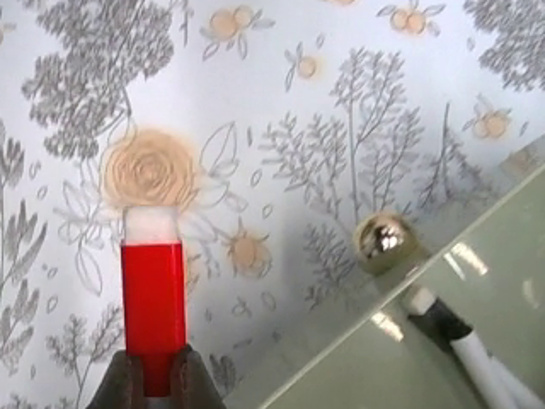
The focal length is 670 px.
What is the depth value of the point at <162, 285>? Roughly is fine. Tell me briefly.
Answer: The depth of the point at <162, 285> is 13 cm.
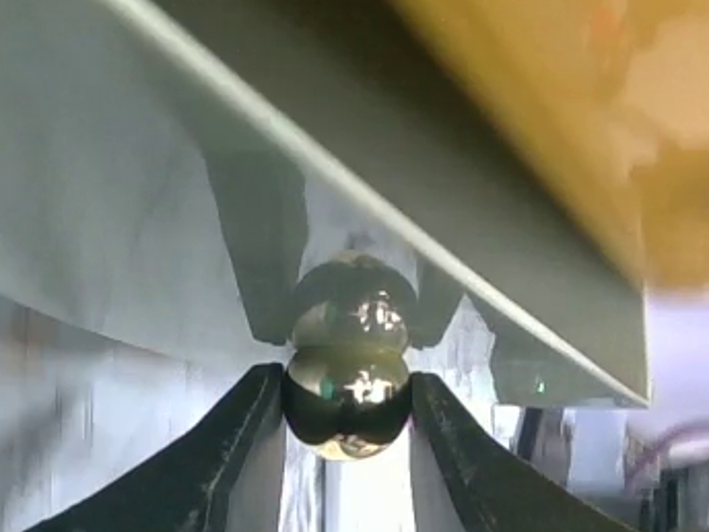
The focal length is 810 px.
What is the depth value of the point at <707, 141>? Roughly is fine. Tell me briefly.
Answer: The depth of the point at <707, 141> is 13 cm.
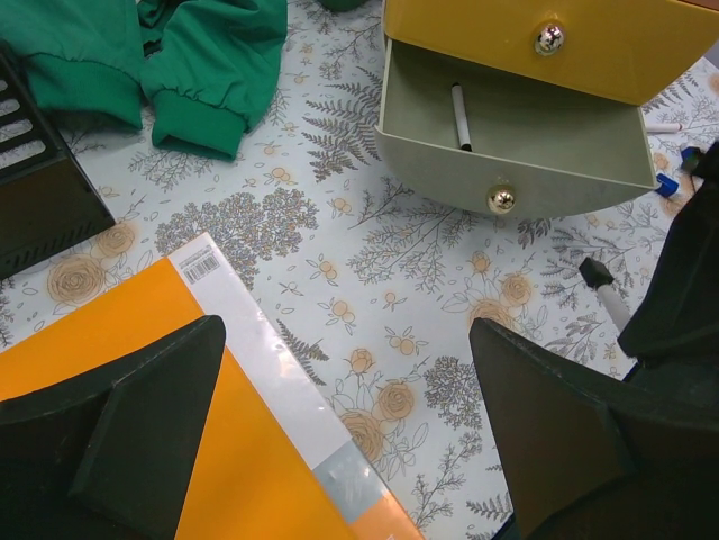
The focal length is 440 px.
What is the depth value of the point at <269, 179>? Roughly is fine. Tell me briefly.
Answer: The depth of the point at <269, 179> is 38 cm.
